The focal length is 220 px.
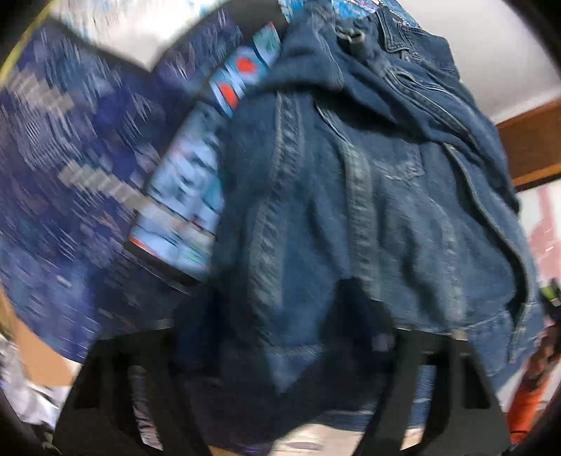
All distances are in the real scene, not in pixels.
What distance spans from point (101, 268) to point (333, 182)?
0.489 feet

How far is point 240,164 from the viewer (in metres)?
0.11

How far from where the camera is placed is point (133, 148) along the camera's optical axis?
95 mm

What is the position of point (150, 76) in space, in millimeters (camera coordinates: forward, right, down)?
(78, -69, -79)

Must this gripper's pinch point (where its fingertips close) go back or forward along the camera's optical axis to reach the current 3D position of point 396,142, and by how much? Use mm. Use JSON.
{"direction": "forward", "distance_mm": 31}

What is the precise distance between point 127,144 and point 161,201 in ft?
0.13

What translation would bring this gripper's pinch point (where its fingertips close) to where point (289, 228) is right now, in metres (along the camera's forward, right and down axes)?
(-0.028, 0.005, -0.033)

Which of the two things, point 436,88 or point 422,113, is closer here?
point 422,113

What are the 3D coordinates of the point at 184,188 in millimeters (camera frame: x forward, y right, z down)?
(115, -55, -22)

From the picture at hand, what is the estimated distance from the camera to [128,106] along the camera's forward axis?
0.267 feet

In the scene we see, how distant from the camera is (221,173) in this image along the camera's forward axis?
0.12 m

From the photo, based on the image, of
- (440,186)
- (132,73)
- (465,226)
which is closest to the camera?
(132,73)

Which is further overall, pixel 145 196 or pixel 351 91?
pixel 351 91

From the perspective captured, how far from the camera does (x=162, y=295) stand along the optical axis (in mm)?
116

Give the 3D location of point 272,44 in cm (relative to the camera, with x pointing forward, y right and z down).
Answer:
(11.8, -0.6, -13.4)

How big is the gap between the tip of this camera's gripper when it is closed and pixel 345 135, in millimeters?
106

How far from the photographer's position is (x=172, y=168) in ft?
0.36

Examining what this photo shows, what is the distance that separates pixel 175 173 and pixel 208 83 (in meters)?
0.06

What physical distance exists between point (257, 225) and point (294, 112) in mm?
68

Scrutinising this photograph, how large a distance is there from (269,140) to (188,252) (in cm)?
8.0

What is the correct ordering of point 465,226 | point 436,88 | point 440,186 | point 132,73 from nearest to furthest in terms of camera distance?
point 132,73
point 465,226
point 440,186
point 436,88

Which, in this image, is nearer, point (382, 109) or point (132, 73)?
point (132, 73)

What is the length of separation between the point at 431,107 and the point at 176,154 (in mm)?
220

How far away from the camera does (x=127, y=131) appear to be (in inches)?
3.47

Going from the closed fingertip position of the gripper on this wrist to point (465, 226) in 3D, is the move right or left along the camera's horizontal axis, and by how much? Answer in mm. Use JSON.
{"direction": "right", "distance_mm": 148}

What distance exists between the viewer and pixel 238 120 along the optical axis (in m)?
0.11

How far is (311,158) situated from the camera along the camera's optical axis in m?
0.11
